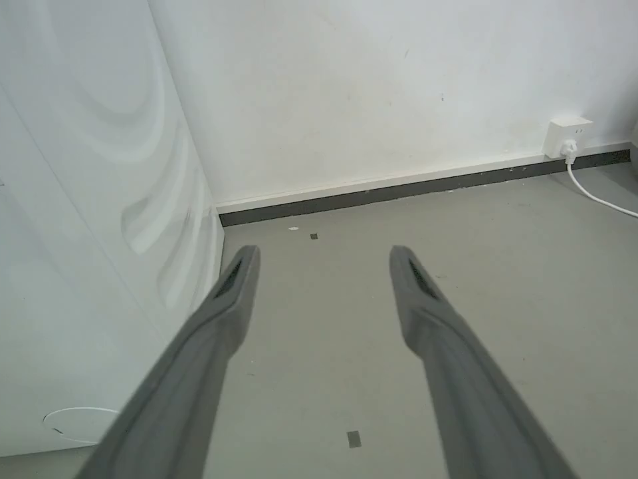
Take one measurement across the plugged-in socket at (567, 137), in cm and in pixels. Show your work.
Actual size ≈ 9.7 cm
Edge pixels: (547, 131), (584, 143)
Size in the image = √((584 − 547)² + (143 − 131)²) = 39 px
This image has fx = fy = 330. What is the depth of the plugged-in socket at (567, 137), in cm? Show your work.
Distance = focal length × actual size ÷ size in the image = 330 × 9.7 ÷ 39 = 82.1 cm
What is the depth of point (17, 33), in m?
0.23
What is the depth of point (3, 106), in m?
0.21
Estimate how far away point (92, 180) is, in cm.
30.6
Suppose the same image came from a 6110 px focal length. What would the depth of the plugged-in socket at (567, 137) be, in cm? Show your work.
Distance = focal length × actual size ÷ size in the image = 6110 × 9.7 ÷ 39 = 1519.7 cm
